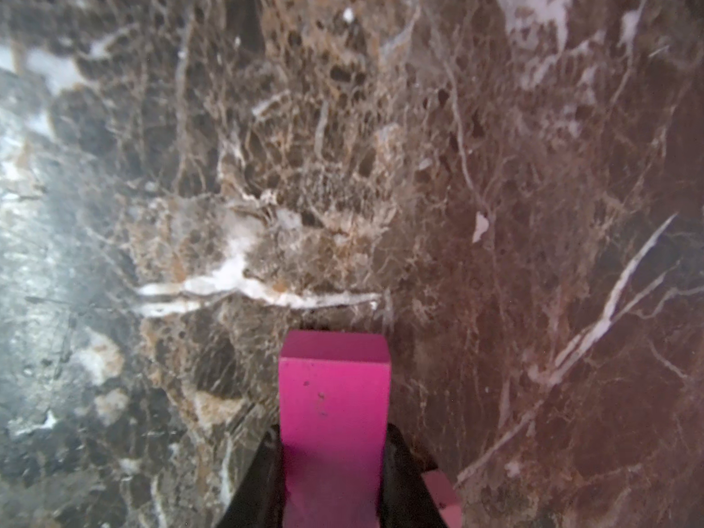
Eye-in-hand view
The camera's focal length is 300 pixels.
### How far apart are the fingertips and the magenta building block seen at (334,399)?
0.022 m

